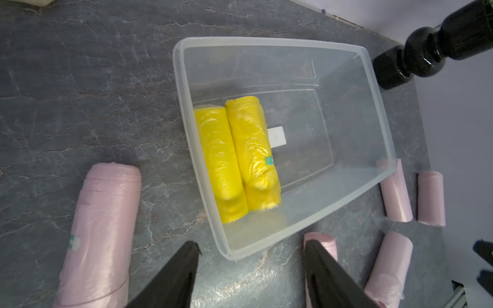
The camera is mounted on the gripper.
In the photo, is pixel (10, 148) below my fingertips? no
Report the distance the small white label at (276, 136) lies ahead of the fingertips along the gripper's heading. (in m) 0.211
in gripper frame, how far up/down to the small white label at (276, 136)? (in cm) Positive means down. 2.2
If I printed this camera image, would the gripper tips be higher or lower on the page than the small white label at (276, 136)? lower
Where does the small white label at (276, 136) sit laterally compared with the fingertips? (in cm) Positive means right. 4.9
